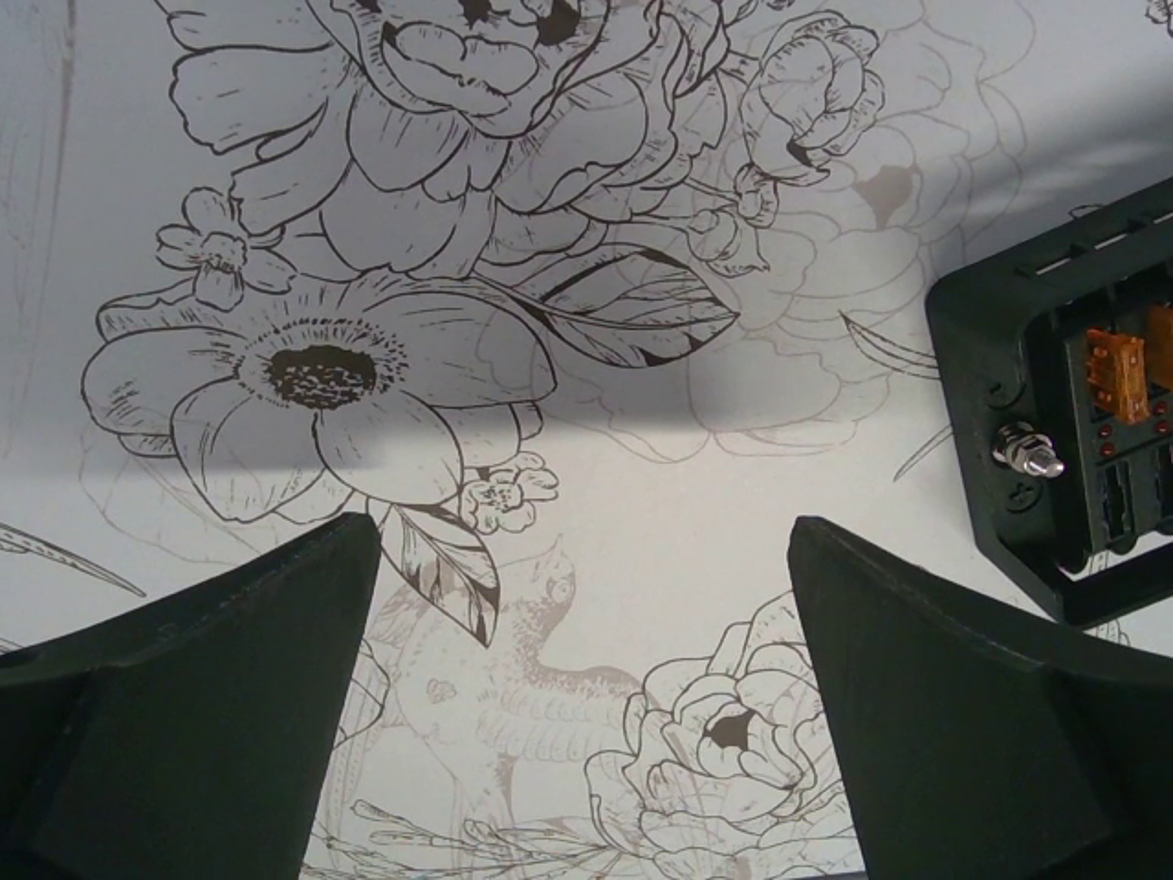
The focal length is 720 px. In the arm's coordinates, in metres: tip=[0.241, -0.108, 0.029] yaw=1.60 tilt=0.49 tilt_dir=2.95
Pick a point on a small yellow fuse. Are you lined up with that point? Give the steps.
Small yellow fuse: at (1118, 380)
Where the gripper would land: (548, 474)
Error right in the image ≈ 0.113 m
Error up in the image ≈ 0.031 m
Image right, in the arm's axes = (cos(yaw), sin(yaw)) = (cos(1.60), sin(1.60)) = (-0.029, 1.000)
Image up, in the arm's axes = (-sin(yaw), cos(yaw)) = (-1.000, -0.029)
Move = error right · image right + error up · image up = 0.113 · (-0.029, 1.000) + 0.031 · (-1.000, -0.029) = (-0.034, 0.112) m
New position = tip + move = (0.241, -0.108) + (-0.034, 0.112) = (0.207, 0.004) m
Length of the move = √((-0.034)² + 0.112²) = 0.117 m
Lined up (within 0.02 m)? 0.117 ≥ 0.02, so no
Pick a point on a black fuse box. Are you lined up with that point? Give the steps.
Black fuse box: at (1052, 330)
Where the gripper would land: (548, 474)
Error right in the image ≈ 0.103 m
Error up in the image ≈ 0.039 m
Image right, in the arm's axes = (cos(yaw), sin(yaw)) = (cos(1.60), sin(1.60)) = (-0.029, 1.000)
Image up, in the arm's axes = (-sin(yaw), cos(yaw)) = (-1.000, -0.029)
Move = error right · image right + error up · image up = 0.103 · (-0.029, 1.000) + 0.039 · (-1.000, -0.029) = (-0.042, 0.102) m
New position = tip + move = (0.241, -0.108) + (-0.042, 0.102) = (0.199, -0.006) m
Length of the move = √((-0.042)² + 0.102²) = 0.110 m
Lined up (within 0.02 m)? 0.110 ≥ 0.02, so no
